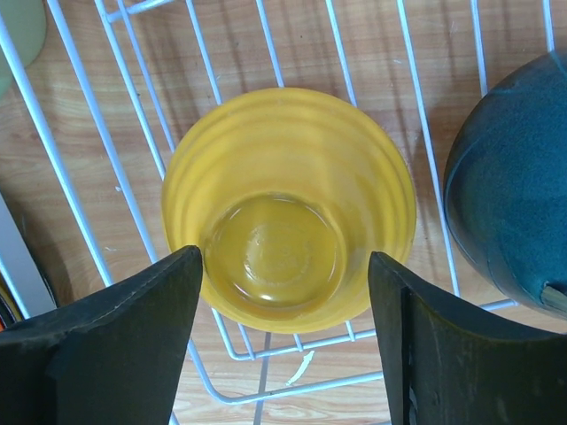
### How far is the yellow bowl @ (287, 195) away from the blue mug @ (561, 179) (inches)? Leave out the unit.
3.8

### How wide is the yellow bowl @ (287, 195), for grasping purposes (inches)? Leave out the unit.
3.4

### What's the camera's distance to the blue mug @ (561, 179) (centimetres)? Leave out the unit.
13.0

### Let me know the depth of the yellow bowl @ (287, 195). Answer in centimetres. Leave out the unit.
13.7

